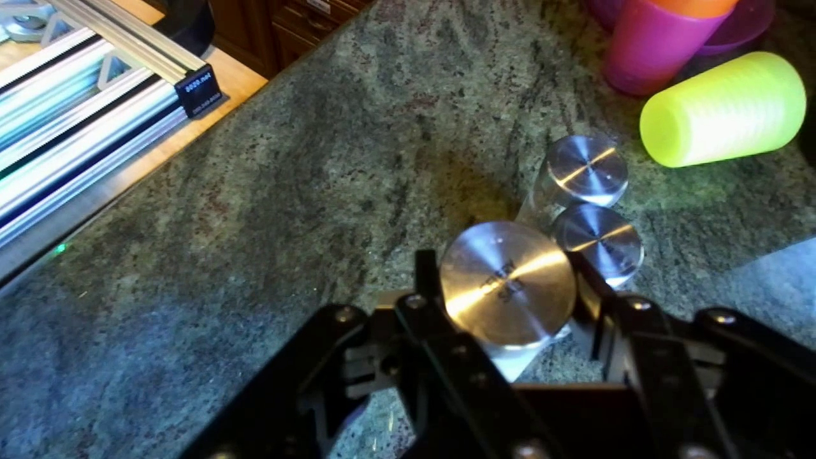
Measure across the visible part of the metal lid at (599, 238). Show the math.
Physical span: about 4.2 cm
Edges: (564, 211), (638, 268)
Apparent span = sqrt((638 - 564)^2 + (268 - 211)^2) = 93 px
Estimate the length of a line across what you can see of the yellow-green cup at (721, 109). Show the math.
Physical span: about 6.8 cm
Edges: (706, 71), (740, 156)
Apparent span = sqrt((740 - 706)^2 + (156 - 71)^2) = 92 px
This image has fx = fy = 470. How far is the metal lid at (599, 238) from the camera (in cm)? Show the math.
Depth = focal length * physical span / apparent span = 470 * 4.2 / 93 = 21.2 cm
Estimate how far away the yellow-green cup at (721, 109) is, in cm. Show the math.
Depth = focal length * physical span / apparent span = 470 * 6.8 / 92 = 34.7 cm
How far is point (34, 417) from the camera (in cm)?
24.7
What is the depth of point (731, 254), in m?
0.33
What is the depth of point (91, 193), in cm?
37.0
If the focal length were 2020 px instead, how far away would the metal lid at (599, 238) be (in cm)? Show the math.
Depth = focal length * physical span / apparent span = 2020 * 4.2 / 93 = 91.2 cm
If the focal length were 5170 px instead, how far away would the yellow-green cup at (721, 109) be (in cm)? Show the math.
Depth = focal length * physical span / apparent span = 5170 * 6.8 / 92 = 382.1 cm
